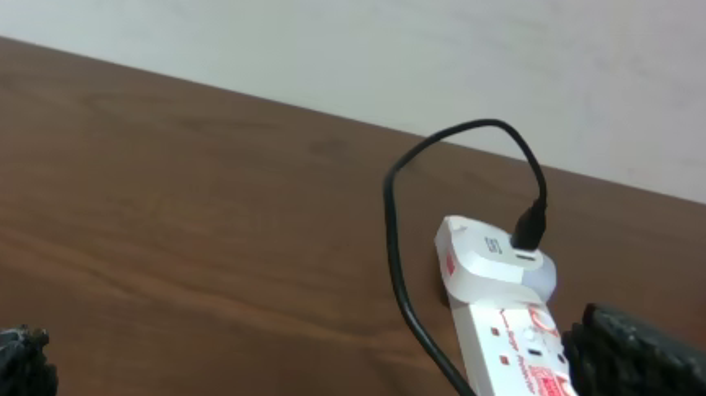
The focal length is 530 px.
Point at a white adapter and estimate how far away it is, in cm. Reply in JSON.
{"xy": [498, 277], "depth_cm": 32.9}
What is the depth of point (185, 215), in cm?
40.1
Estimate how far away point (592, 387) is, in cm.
8.7
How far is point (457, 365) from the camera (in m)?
0.330
